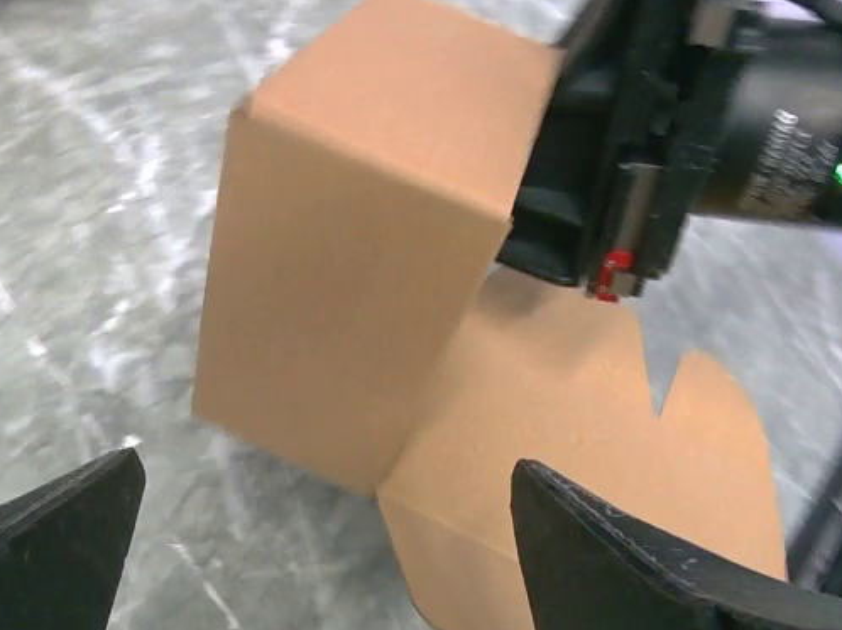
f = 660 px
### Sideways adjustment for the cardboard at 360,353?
Right: 0.3 in.

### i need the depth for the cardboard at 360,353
6.7 in.

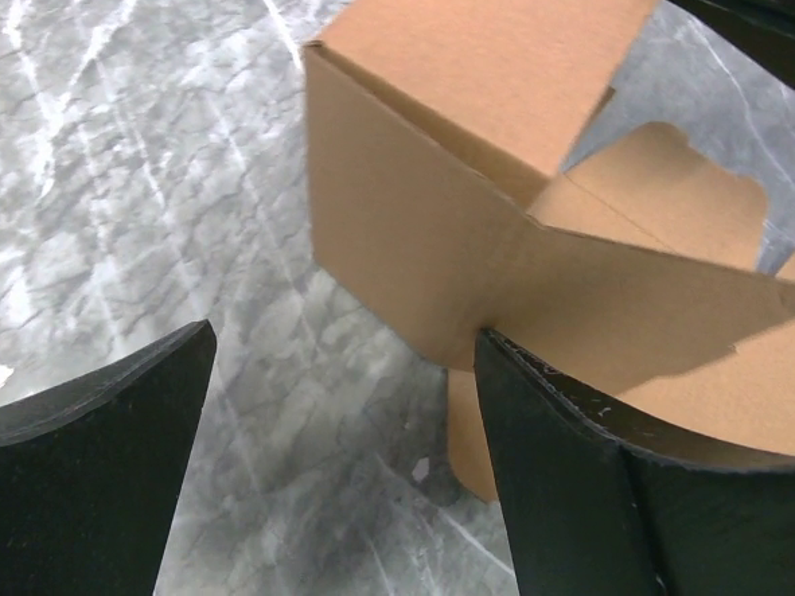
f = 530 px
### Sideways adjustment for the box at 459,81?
Right: 1.1 in.

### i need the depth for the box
4.5 in.

